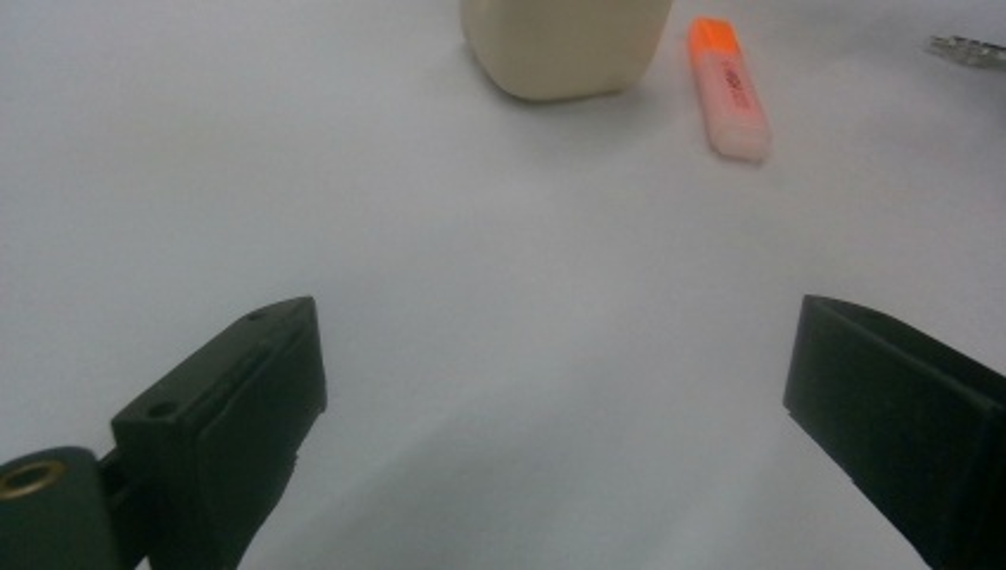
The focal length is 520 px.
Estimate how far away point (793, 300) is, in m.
0.180
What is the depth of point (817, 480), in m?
0.139
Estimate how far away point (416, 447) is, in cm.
13.5
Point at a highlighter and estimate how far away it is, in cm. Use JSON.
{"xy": [727, 91], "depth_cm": 24.1}
